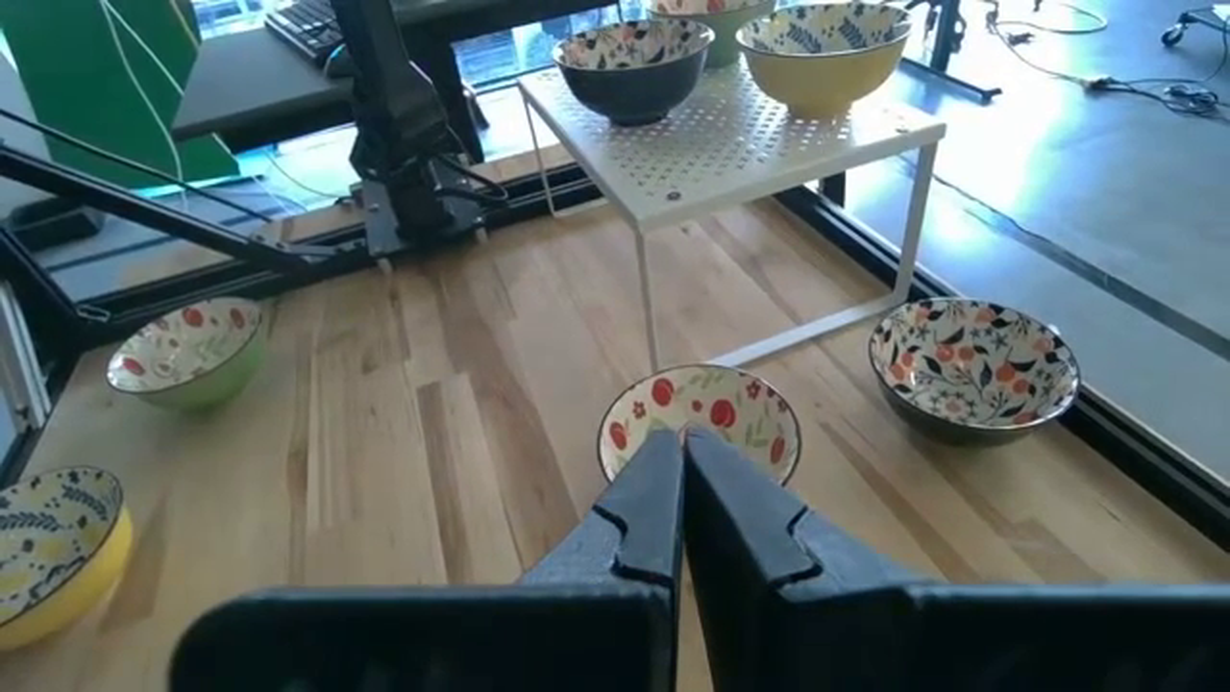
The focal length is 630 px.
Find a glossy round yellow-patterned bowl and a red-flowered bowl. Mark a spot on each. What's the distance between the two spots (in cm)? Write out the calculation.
Glossy round yellow-patterned bowl: pixel (66, 521), depth ≈ 42.2 cm
Red-flowered bowl: pixel (715, 396), depth ≈ 41.9 cm
Gap in the image plane ≈ 45.1 cm
Depth gap = 42.2 − 41.9 = 0.3 cm
Straight-line distance = √(gap in the image plane² + depth gap²) = √(45.1² + 0.3²) = 45.1 cm
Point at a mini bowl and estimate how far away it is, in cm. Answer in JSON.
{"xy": [195, 352], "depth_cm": 55.5}
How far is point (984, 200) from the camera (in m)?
2.194
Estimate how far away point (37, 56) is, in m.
2.426
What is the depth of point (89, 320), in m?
0.611
